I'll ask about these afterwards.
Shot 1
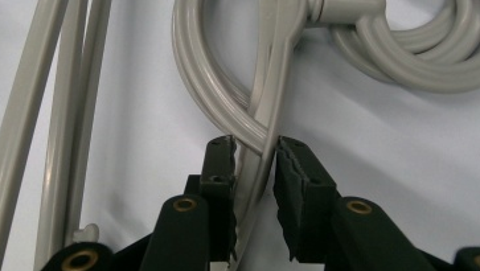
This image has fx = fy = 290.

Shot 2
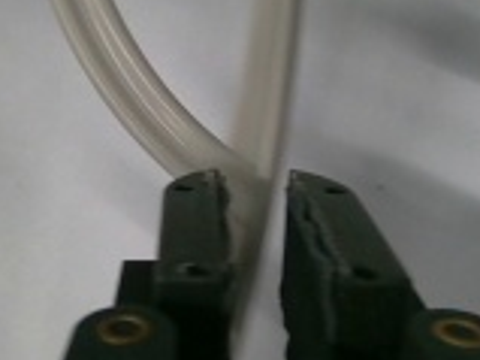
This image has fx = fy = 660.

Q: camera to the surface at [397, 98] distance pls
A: Around 13.8cm.
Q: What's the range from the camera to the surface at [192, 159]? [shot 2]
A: Around 11.0cm.
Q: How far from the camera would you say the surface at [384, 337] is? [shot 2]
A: Around 7.2cm.
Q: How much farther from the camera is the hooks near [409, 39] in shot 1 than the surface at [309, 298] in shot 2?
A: 5.3cm.
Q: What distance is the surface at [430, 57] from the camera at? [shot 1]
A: Around 12.8cm.
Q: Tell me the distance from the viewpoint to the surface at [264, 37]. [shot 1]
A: Around 11.1cm.
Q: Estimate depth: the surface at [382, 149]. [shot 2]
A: Around 13.6cm.
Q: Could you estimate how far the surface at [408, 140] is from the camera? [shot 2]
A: Around 13.4cm.
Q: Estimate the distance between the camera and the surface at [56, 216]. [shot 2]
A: Around 16.0cm.
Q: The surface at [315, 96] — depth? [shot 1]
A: Around 13.7cm.
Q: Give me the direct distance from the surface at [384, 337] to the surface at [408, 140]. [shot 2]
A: Around 7.0cm.
